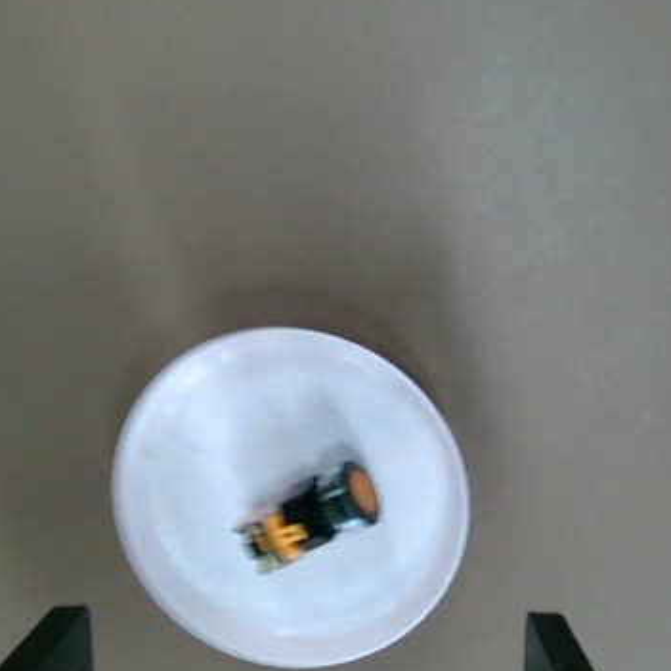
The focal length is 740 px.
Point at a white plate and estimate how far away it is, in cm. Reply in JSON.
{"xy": [255, 410], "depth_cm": 39.4}
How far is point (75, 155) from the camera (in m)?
0.38
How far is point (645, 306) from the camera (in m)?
0.37
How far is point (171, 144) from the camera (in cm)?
37.7
